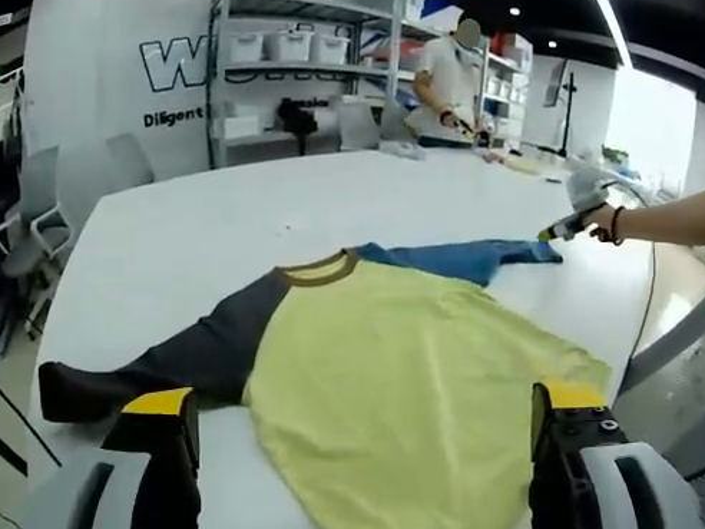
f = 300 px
(1) please estimate depth for the white table at pixel (270, 211)
(Unit: cm) A rough figure will do.
Solution: approx. 65 centimetres
(2) How much distance separates the camera from the yellow shirt at pixel (400, 403) in cm? A rough figure will do.
Solution: approx. 26 centimetres
(3) Relative to the person at pixel (447, 82), how far back does the spot at (581, 42) sit in cm? A rough figure will do.
Solution: approx. 169 centimetres
(4) depth of the spot at (192, 37)
(Unit: cm) A rough figure will do.
Solution: approx. 172 centimetres
